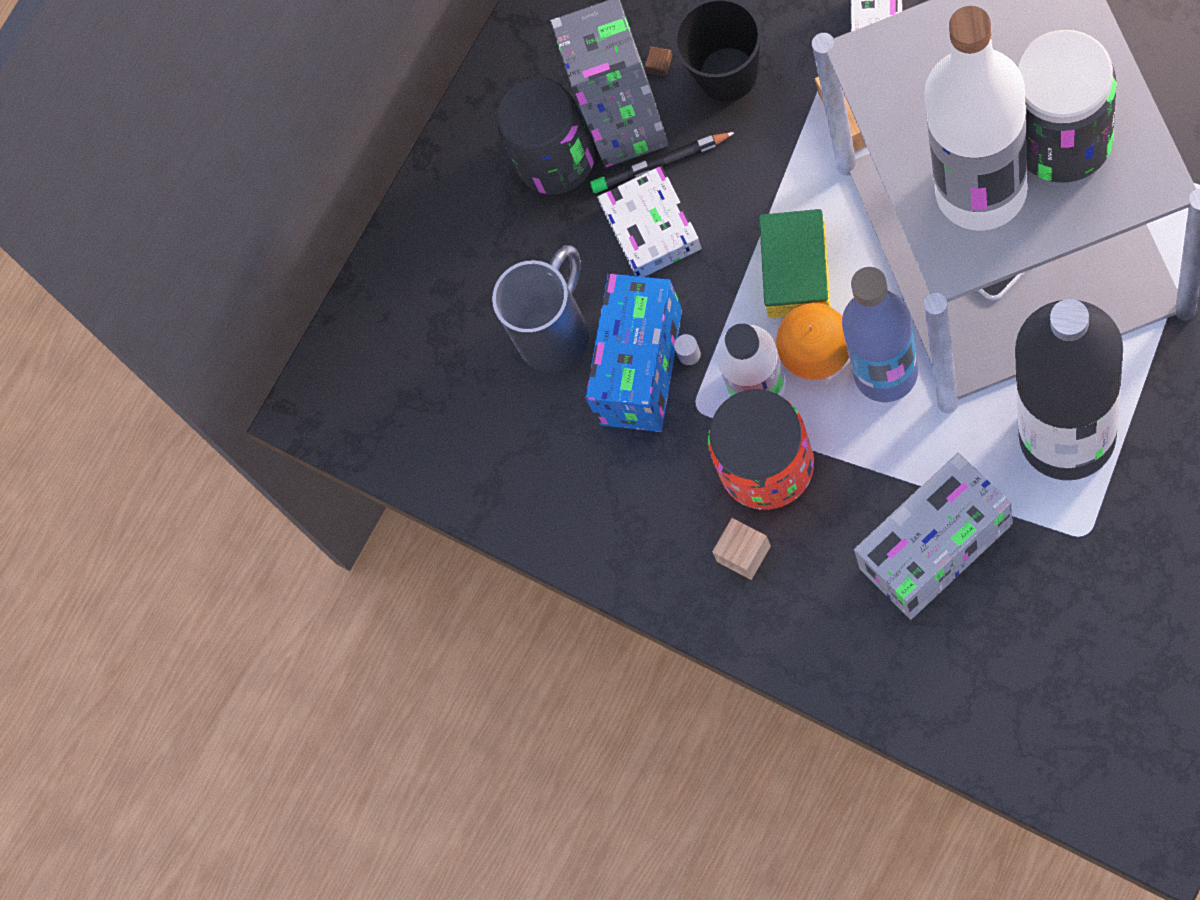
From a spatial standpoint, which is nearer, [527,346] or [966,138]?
[966,138]

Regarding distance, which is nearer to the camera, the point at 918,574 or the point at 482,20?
the point at 918,574

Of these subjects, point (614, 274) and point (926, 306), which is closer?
point (926, 306)

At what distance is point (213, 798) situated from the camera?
2.995 m

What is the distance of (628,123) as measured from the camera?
239.0 centimetres

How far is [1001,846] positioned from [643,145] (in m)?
0.922

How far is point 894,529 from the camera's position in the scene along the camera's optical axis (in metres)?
2.233

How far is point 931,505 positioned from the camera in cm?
223.3

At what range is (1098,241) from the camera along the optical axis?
208.2 cm

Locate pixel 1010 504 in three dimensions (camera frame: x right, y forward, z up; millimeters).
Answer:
(360, 2225, -48)

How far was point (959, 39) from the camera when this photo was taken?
1.823 metres

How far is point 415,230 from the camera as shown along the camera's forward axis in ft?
8.131

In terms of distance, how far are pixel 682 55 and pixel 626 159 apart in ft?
0.390

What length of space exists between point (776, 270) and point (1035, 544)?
0.349 metres

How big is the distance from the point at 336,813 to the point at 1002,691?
1000mm

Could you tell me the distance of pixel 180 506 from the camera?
10.211ft

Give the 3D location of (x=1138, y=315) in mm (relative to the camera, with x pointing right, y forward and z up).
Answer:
(493, 2319, 123)

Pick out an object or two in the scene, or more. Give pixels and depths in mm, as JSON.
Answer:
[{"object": "sponge", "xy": [794, 260], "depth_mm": 2359}, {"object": "jar", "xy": [1067, 105], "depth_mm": 1977}]
